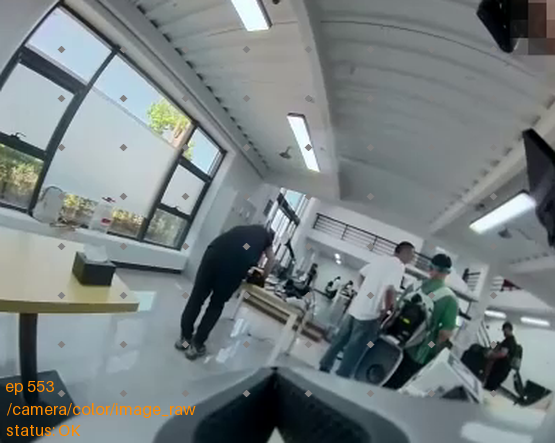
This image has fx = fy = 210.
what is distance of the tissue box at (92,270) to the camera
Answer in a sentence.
The range from the camera to the tissue box at (92,270) is 51 cm.

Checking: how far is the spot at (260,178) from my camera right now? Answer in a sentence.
The photo places the spot at (260,178) at a depth of 488 cm.

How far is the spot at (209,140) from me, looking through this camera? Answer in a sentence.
The distance from the camera to the spot at (209,140) is 367 cm.

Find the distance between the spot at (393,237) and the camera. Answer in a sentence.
The photo places the spot at (393,237) at a depth of 481 cm.

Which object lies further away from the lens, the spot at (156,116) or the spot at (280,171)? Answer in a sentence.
Between the spot at (156,116) and the spot at (280,171), the more distant from the lens is the spot at (280,171).

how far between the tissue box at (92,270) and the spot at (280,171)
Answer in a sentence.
The tissue box at (92,270) and the spot at (280,171) sit about 448 cm from each other.

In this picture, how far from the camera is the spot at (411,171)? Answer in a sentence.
The distance between the lens and the spot at (411,171) is 262 cm.

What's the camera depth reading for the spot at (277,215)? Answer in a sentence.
Along the camera's viewing axis, the spot at (277,215) is 506 cm out.

